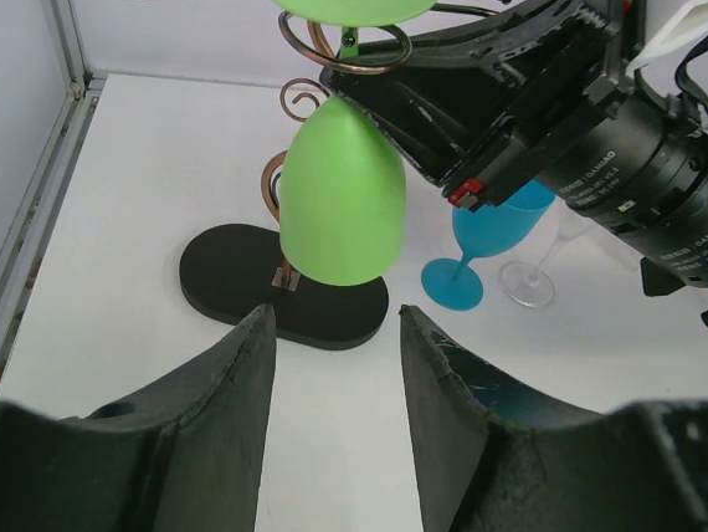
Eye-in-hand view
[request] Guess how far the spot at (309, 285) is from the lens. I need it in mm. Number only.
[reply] 507
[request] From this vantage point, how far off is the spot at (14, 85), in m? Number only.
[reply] 0.552
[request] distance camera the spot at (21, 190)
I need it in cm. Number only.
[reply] 57.4
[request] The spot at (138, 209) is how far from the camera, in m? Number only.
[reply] 0.548
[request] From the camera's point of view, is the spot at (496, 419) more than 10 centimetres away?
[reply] No
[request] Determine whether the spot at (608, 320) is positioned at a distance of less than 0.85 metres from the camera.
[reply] Yes
